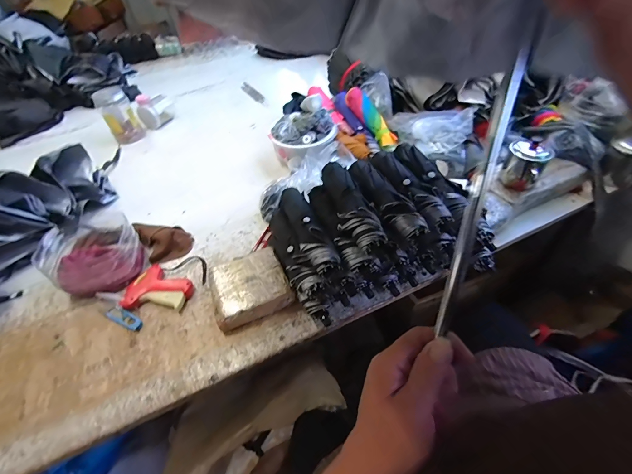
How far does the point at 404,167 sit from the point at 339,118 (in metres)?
0.475

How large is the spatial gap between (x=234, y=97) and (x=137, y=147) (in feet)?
1.489

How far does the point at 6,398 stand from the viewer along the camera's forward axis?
0.503m

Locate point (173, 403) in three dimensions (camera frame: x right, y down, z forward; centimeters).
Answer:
(-22.5, 26.3, 48.6)

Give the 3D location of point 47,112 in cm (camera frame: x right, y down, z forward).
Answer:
(-100.1, -46.6, 115.0)

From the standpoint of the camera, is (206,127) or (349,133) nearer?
(349,133)

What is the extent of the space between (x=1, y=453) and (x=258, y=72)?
4.987 feet

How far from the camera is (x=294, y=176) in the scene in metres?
0.756

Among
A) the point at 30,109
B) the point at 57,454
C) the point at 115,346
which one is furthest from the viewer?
the point at 30,109

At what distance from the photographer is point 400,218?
1.599ft

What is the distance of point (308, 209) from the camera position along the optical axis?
0.558 metres

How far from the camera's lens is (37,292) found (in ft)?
2.128

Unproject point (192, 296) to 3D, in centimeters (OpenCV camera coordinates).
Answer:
(-24.9, 11.9, 62.0)

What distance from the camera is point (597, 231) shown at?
934 mm

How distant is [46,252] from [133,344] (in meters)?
0.274

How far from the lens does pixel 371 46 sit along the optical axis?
53.0 cm

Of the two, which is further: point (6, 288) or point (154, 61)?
point (154, 61)

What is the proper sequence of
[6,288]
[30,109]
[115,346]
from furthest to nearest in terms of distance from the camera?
1. [30,109]
2. [6,288]
3. [115,346]

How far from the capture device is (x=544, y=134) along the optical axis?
2.497ft

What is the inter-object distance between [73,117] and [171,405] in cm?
130.4

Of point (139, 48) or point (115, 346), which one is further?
point (139, 48)

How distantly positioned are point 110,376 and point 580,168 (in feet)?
3.510

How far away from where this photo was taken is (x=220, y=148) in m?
1.023
